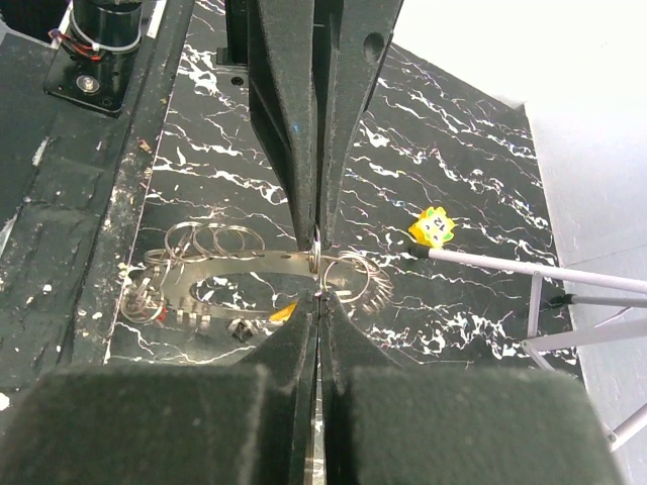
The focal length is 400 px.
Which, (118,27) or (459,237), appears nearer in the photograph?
(118,27)

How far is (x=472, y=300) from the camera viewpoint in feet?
1.906

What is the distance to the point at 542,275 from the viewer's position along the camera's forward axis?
0.455m

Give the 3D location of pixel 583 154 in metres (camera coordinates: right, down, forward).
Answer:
(0.492, -0.175, 0.743)

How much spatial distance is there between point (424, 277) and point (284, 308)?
0.226m

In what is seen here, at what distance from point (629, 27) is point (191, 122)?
804mm

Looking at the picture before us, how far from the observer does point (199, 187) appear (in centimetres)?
43.1

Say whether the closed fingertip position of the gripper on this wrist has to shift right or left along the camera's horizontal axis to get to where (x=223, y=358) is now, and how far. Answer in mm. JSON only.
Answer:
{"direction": "left", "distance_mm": 95}

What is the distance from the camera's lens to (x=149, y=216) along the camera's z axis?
39.3cm

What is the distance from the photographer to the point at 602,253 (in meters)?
0.675

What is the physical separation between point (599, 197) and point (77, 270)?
31.52 inches

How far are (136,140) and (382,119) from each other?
36.4cm

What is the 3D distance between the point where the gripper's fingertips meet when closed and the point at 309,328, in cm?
4.7

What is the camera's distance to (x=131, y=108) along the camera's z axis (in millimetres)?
429

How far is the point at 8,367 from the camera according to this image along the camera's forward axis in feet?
0.997

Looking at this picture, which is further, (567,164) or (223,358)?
(567,164)

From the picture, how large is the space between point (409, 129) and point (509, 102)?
13.97 inches

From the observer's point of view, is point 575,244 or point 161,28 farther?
point 575,244

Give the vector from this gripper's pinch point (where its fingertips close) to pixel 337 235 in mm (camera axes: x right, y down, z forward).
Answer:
(18, -33, 352)

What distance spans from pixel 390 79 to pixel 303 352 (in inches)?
26.29

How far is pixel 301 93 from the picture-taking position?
0.466 ft

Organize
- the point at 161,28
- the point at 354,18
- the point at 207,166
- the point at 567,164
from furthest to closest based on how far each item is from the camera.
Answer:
the point at 567,164, the point at 161,28, the point at 207,166, the point at 354,18

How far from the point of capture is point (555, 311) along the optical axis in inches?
26.60

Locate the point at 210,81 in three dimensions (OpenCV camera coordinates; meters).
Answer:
(-0.140, -0.204, 0.486)

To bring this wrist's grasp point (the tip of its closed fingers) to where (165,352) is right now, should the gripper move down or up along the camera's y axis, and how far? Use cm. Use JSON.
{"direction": "down", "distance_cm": 7.6}

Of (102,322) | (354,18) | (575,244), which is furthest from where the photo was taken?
(575,244)

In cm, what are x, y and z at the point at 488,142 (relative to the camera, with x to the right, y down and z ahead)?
(31.4, -19.7, 75.2)
